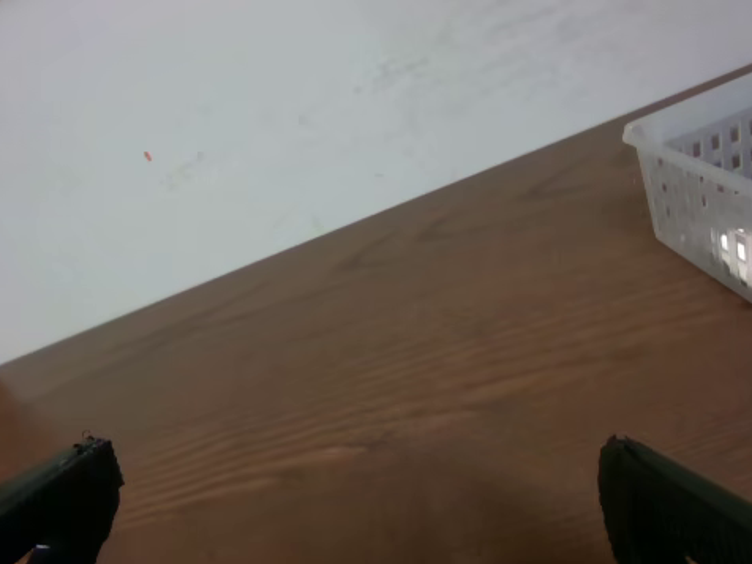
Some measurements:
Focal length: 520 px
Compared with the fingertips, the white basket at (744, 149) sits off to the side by 27.4 centimeters right.
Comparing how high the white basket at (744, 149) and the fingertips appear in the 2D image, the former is higher.
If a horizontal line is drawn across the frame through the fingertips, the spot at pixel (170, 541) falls below it.
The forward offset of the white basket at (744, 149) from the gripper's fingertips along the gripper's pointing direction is 29.1 centimeters.
